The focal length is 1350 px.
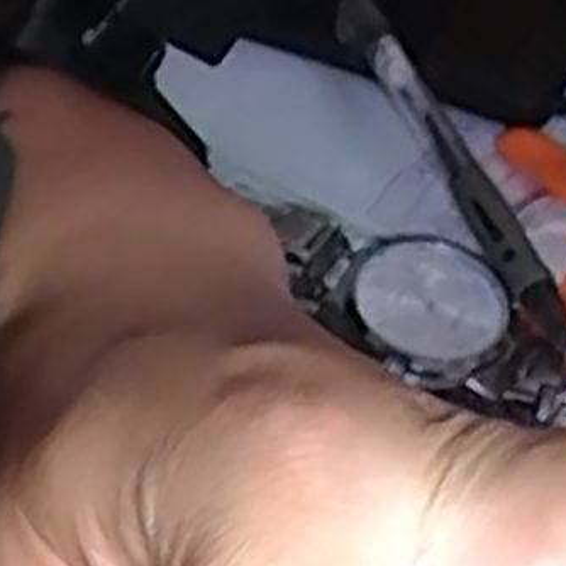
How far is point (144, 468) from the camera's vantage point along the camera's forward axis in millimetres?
168

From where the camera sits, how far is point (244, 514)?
0.506ft

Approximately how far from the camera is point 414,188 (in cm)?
38.6

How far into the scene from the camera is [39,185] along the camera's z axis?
0.833 ft

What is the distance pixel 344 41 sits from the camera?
41.4cm

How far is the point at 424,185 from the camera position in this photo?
1.263 ft

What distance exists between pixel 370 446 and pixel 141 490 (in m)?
0.029

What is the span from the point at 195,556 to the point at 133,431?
24 millimetres

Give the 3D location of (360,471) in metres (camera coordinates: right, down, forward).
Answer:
(0.009, 0.022, 0.160)

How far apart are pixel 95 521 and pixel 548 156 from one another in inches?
10.05

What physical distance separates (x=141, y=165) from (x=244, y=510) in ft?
0.413

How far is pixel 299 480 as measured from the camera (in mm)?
158

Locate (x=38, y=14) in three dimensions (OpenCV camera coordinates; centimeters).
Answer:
(-5.1, -5.6, 27.4)

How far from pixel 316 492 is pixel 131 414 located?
0.099ft

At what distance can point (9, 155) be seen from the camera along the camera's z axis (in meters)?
0.259

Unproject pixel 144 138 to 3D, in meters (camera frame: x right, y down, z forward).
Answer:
(-0.029, -0.030, 0.276)

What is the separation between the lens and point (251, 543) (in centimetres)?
15.1
